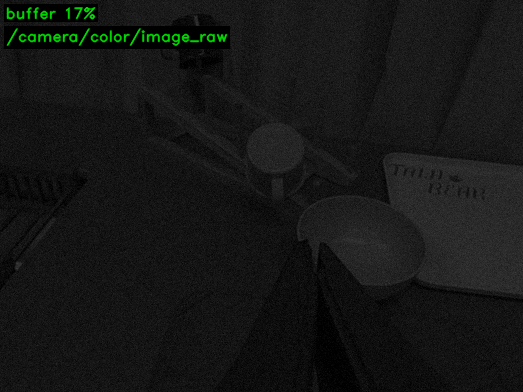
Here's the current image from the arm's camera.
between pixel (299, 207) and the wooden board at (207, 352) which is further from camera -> Pixel (299, 207)
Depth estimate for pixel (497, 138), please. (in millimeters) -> 731 mm
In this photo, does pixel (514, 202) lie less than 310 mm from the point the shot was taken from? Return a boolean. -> False
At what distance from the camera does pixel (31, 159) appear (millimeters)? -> 665 mm
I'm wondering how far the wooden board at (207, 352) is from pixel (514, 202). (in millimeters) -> 496 mm
